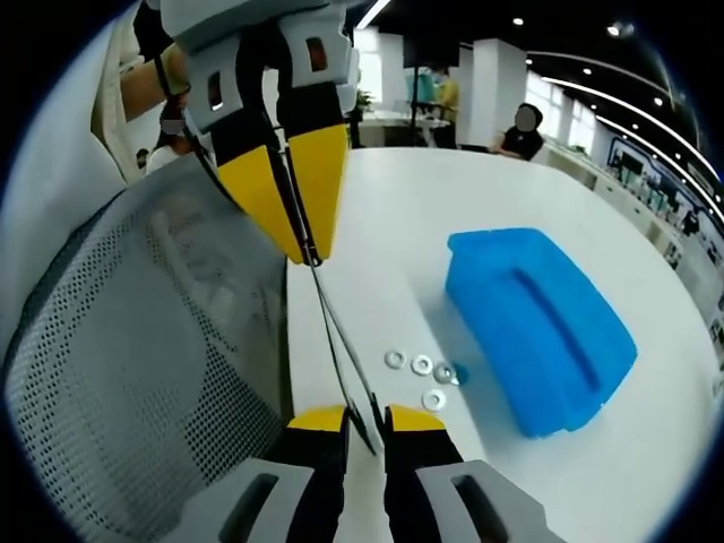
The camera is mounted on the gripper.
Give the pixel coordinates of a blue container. 535,321
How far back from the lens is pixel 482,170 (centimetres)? 51.6 cm
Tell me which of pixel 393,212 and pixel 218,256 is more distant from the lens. Pixel 393,212
